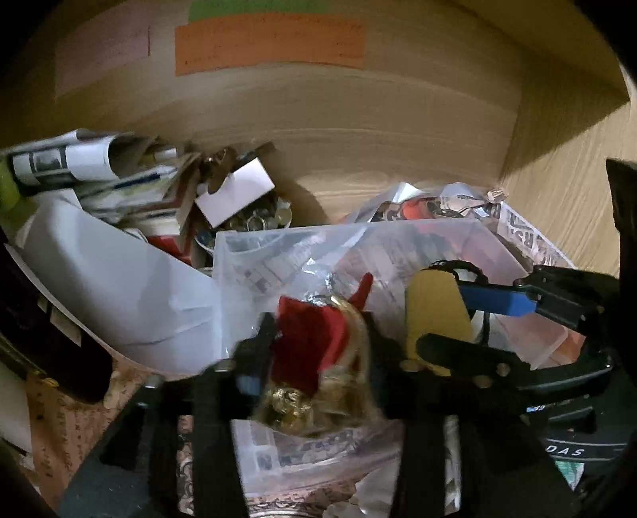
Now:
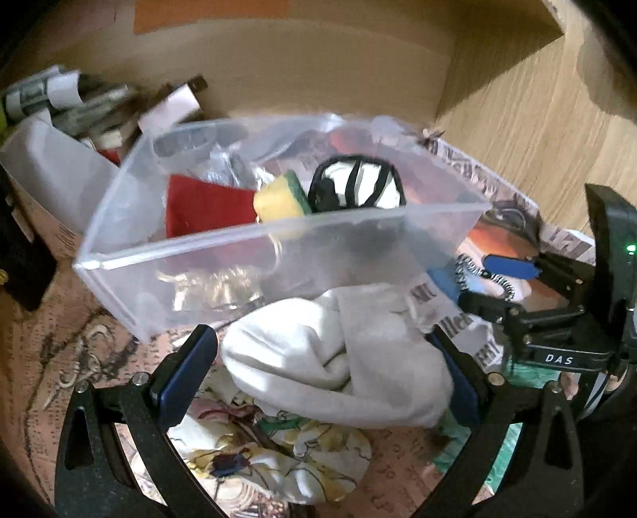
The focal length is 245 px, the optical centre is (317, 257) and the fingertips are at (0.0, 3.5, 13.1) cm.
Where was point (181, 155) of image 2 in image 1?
[257, 249]
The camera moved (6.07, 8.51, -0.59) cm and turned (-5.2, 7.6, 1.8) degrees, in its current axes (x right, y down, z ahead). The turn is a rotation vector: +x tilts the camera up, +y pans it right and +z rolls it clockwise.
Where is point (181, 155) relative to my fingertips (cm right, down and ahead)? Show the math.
Match in image 1: (257, 249)
Lens distortion: too large to triangulate
Depth by eye ≈ 18.9 cm
Right of the camera ≈ -12.7 cm
Down from the camera ≈ -9.5 cm
From the fingertips = (right, down, depth) - fingertips = (-12.7, -9.5, 18.9) - (0.0, 3.5, 13.1) = (-12.7, -13.0, 5.8) cm
Between the fingers? no
